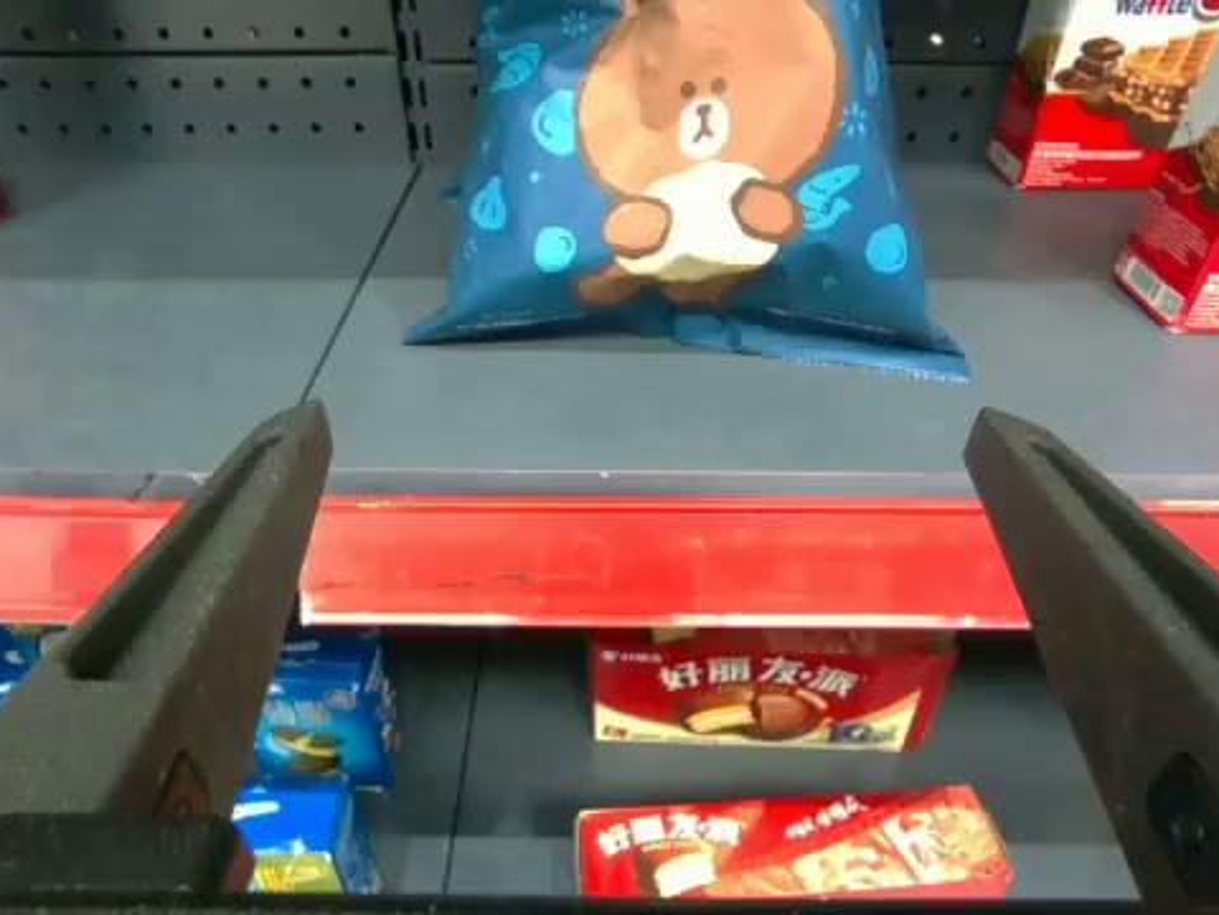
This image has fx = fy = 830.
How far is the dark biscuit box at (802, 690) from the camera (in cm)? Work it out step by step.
Actual span ≈ 25.2 cm
Edge pixels: (592, 687), (940, 692)
Apparent span = √((940 - 592)² + (692 - 687)²) = 348 px
Depth = focal length · actual span / apparent span = 830 · 25.2 / 348 = 60.1 cm
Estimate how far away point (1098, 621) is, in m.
0.092
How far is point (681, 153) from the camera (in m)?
0.268
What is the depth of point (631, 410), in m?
0.289
